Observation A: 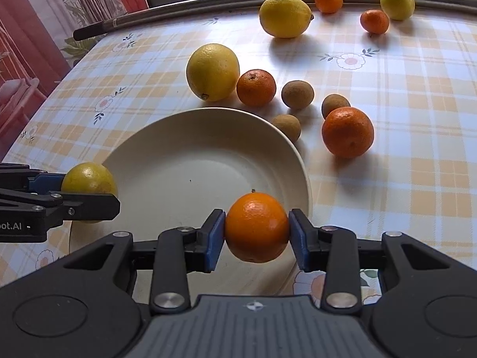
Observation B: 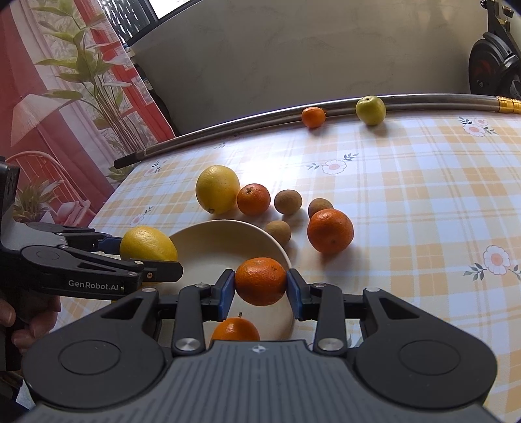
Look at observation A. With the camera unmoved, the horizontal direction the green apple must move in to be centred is left.
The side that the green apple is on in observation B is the right.
